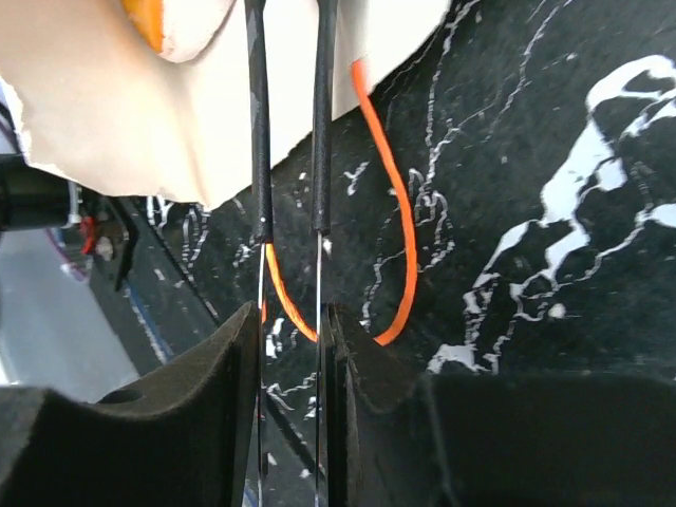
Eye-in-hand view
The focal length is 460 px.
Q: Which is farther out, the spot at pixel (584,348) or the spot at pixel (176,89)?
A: spot at pixel (176,89)
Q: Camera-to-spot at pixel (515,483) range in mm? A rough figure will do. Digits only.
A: 31
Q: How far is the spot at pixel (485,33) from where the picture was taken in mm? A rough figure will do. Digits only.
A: 149
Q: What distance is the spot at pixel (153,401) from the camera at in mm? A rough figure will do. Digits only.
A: 65
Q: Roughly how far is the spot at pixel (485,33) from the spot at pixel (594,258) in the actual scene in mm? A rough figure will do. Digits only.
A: 78
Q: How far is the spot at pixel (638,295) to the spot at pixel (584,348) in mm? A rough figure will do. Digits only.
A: 22
